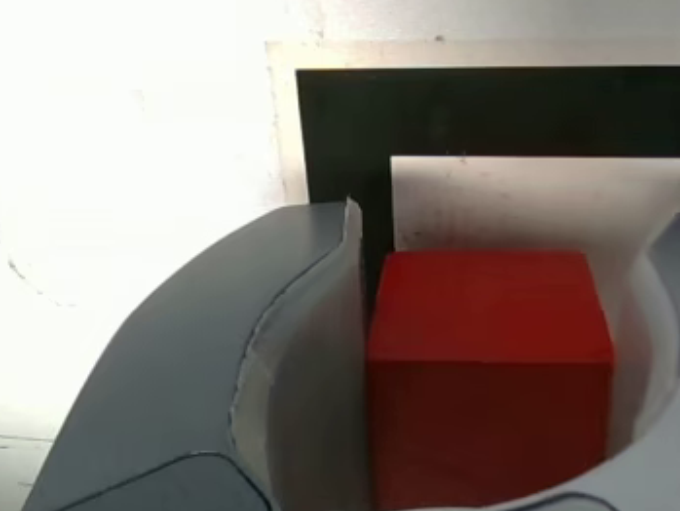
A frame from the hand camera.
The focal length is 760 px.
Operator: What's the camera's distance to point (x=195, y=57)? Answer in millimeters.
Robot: 151mm
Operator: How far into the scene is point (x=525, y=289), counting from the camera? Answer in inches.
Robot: 5.4in
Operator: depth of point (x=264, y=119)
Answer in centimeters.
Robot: 15.6cm
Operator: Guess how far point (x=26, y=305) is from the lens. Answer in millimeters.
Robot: 195mm
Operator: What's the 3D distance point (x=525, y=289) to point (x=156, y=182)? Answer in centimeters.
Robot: 8.3cm
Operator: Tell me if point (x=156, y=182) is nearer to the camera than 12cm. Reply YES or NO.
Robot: NO
